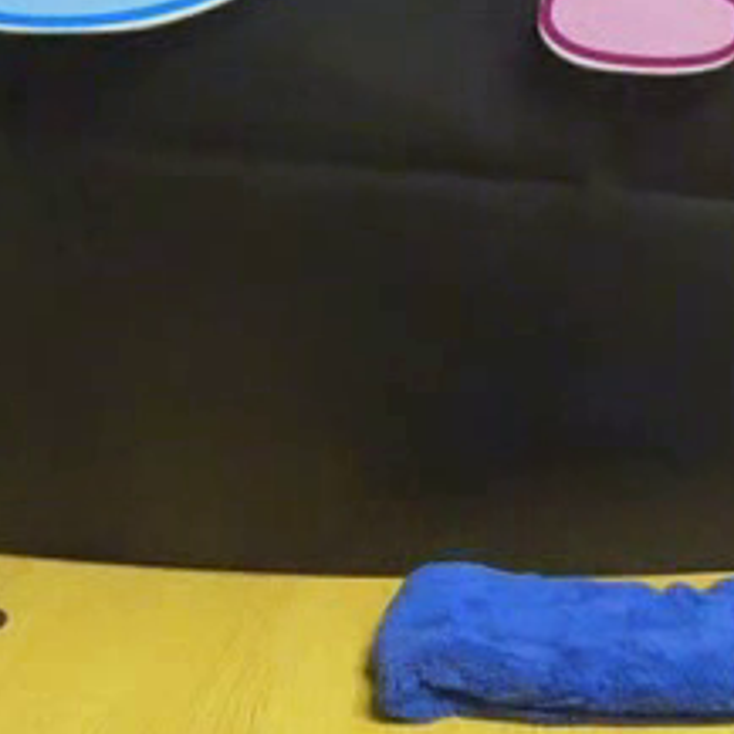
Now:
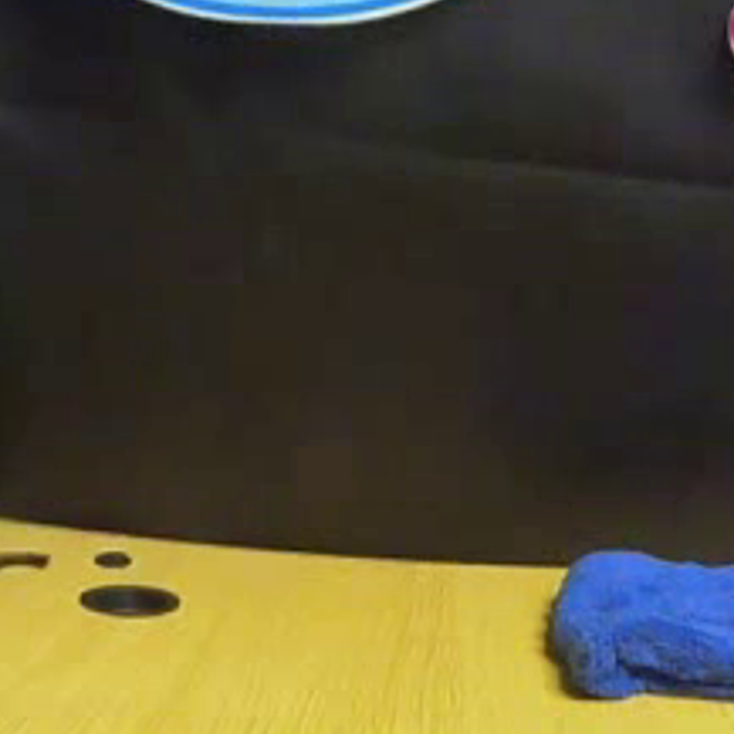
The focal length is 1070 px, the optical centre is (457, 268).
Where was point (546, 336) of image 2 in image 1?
[358, 343]
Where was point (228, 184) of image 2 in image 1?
[28, 197]
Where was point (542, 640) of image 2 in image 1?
[364, 658]
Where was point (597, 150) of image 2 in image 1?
[399, 148]
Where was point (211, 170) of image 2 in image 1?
[11, 184]
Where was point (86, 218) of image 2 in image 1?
out of view
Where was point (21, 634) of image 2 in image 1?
out of view
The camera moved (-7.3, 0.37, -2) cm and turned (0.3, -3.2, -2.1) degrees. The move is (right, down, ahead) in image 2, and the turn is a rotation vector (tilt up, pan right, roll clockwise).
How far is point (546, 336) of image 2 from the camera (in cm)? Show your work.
In image 1: (358, 343)
Lens distortion: too large to triangulate
Depth ≈ 59.8 cm
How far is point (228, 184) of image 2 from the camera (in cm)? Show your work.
In image 1: (28, 197)
Lens distortion: too large to triangulate
Depth ≈ 57.3 cm
